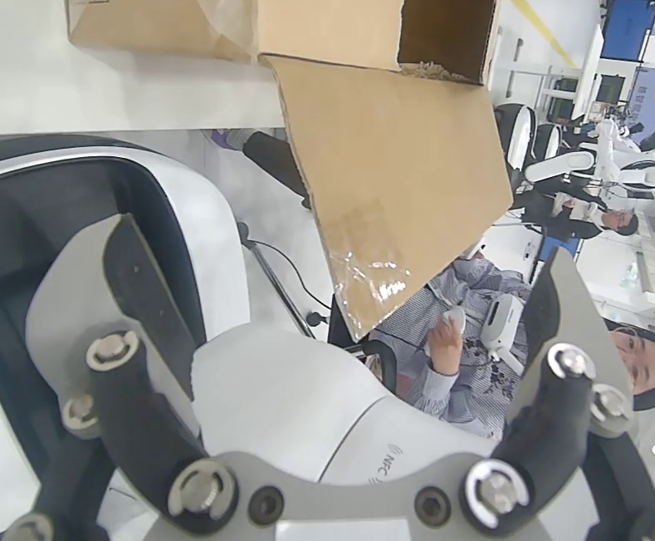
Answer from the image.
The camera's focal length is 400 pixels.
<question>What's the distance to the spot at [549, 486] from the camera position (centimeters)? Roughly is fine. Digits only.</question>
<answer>6</answer>
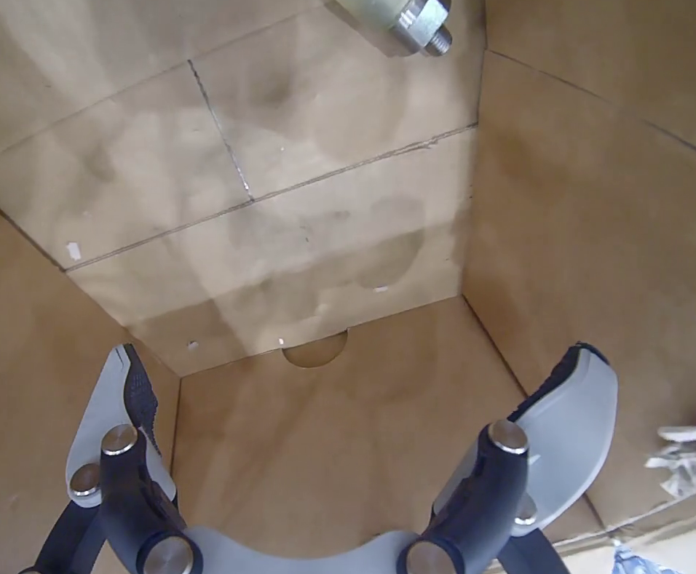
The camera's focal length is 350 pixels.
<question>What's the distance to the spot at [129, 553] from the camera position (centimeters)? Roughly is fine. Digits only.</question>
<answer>5</answer>
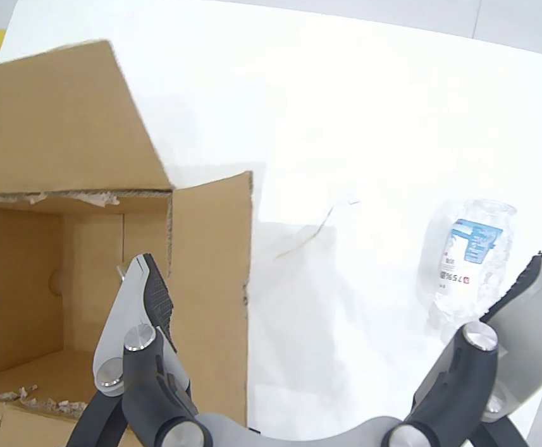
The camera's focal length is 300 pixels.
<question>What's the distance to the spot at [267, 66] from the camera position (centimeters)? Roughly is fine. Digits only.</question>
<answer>44</answer>
